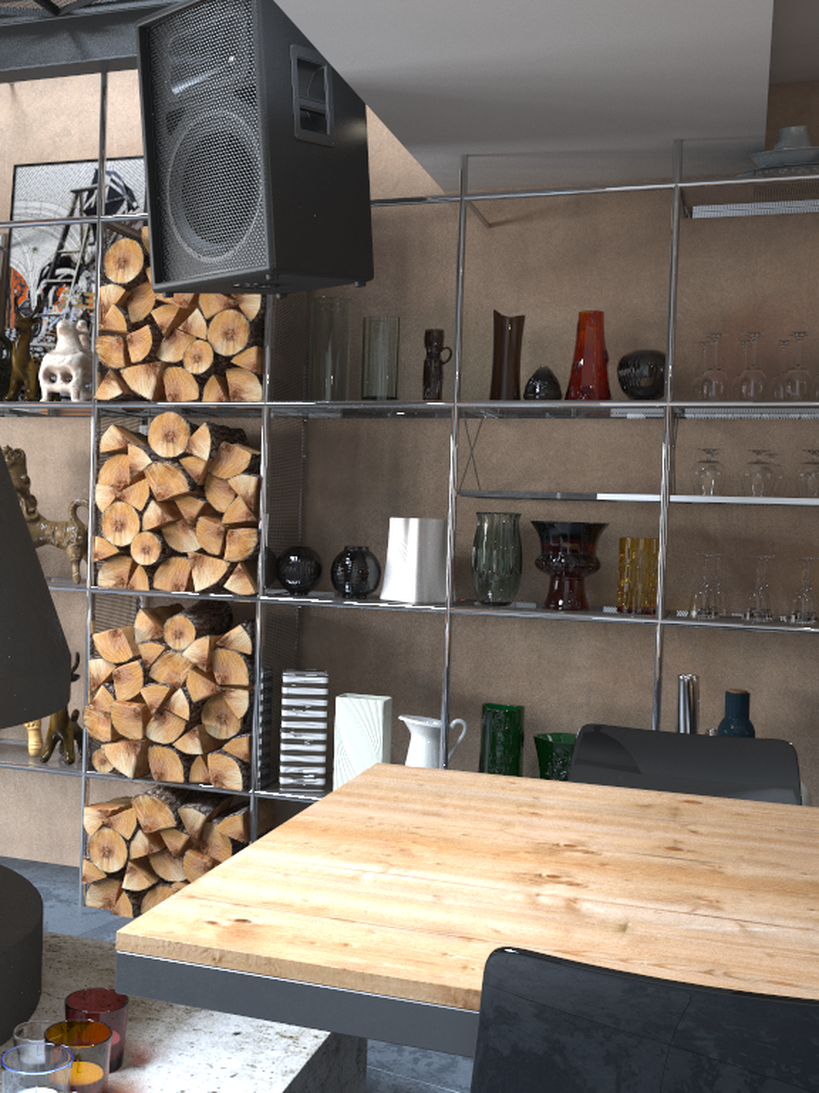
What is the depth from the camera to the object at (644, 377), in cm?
342.3
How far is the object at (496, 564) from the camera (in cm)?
357.5
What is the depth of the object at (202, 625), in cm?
395.1
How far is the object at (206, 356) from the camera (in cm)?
386.4
